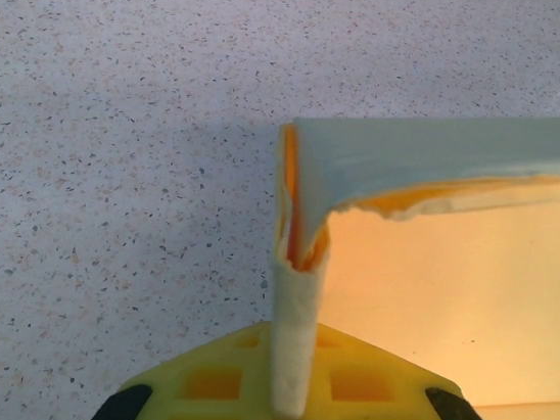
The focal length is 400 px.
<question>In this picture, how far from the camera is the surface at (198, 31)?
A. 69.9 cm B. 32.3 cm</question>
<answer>B</answer>
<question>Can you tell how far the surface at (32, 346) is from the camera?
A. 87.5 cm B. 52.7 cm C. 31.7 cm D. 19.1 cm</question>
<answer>D</answer>
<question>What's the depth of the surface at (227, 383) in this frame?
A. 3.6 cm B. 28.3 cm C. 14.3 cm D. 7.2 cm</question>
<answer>D</answer>
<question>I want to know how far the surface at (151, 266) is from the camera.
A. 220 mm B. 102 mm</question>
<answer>A</answer>
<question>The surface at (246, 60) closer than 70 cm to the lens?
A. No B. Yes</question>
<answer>B</answer>
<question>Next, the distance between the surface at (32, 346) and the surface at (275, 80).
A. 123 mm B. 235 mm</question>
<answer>B</answer>
